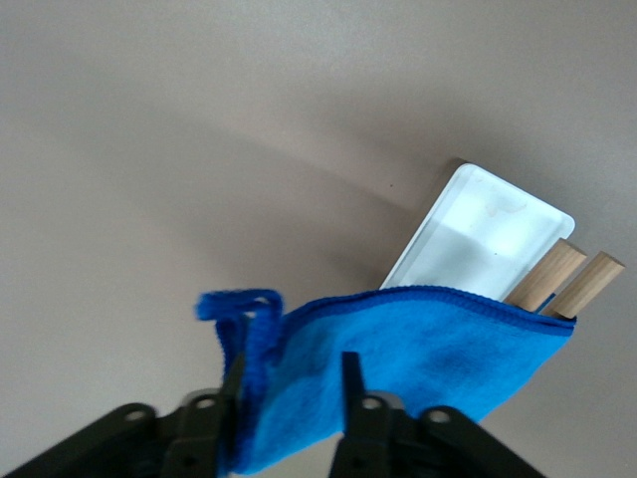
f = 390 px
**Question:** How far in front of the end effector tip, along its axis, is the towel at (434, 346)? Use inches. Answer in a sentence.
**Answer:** For the fingertips to be even with the towel at (434, 346), the arm must advance 1.2 inches.

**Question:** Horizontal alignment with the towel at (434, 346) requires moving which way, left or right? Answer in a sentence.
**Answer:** Compared with the jaws, the towel at (434, 346) is off to the right.

